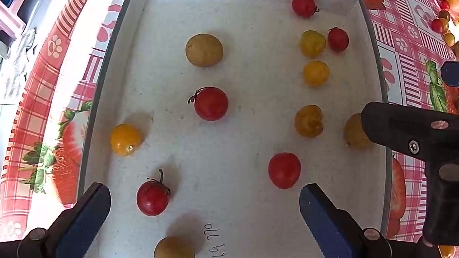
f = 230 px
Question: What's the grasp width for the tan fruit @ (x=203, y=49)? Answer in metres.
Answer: Roughly 0.028 meters.

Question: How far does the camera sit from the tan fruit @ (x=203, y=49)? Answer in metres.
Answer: Roughly 0.161 meters.

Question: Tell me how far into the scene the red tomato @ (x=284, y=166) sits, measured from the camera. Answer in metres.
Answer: Roughly 0.139 meters.

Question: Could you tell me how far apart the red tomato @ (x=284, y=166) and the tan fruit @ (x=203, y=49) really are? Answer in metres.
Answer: Roughly 0.098 meters.

